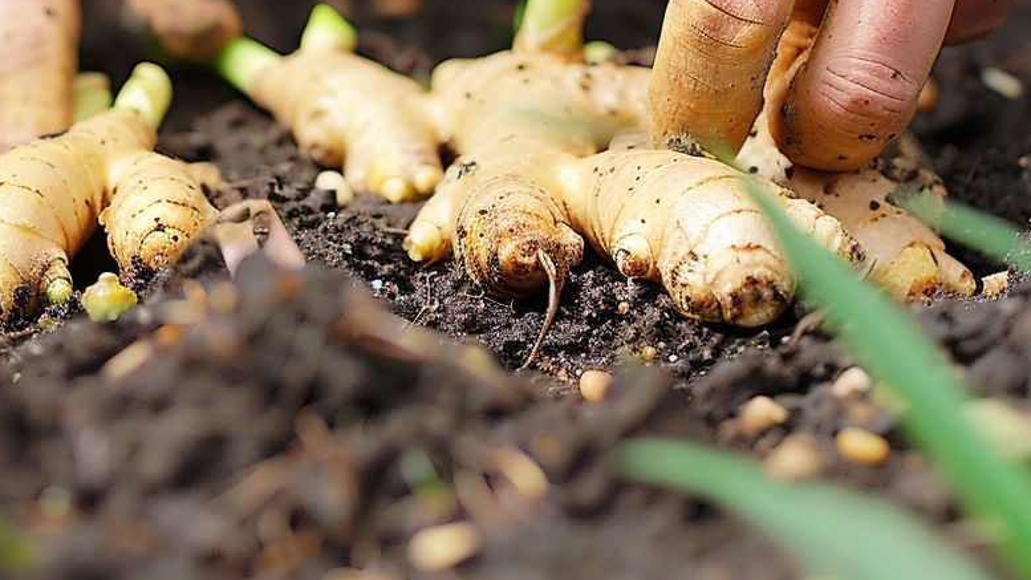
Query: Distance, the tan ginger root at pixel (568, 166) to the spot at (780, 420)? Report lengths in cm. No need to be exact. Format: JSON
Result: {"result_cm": 14}
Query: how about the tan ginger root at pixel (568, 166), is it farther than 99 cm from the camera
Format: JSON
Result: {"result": false}
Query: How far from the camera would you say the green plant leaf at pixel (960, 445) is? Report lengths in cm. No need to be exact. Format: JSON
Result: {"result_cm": 48}
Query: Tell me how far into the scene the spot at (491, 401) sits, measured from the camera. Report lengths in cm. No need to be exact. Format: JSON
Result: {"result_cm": 57}
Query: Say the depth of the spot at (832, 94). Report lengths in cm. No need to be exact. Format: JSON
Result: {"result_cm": 66}
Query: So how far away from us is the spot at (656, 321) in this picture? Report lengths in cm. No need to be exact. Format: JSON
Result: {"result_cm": 65}
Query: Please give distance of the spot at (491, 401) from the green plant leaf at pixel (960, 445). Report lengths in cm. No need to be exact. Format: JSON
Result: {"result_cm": 13}
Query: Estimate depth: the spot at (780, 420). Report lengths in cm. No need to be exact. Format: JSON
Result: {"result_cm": 59}
